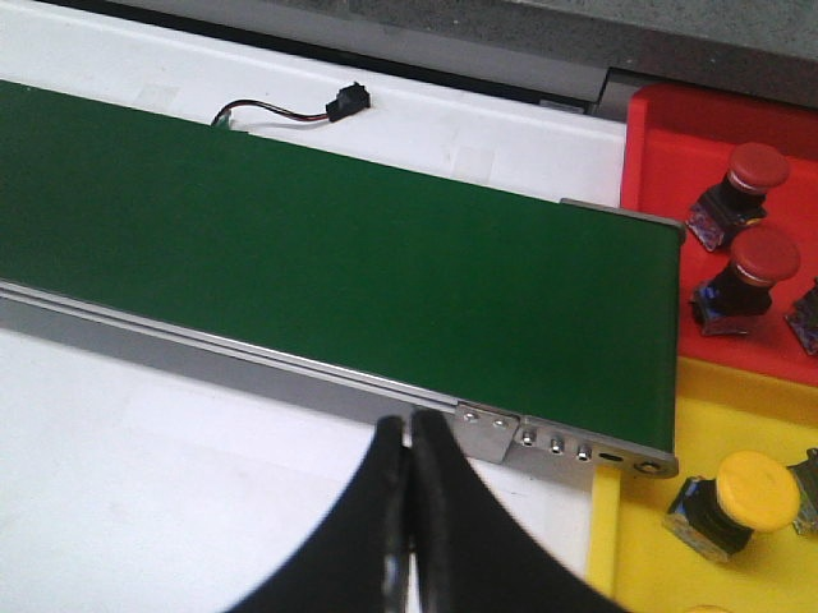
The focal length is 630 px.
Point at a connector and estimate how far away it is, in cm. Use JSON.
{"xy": [350, 101], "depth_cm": 53.9}
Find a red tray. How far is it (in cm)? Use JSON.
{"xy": [685, 130], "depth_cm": 53.1}
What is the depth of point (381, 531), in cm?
7.6
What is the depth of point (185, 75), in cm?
56.5
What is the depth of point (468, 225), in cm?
38.8
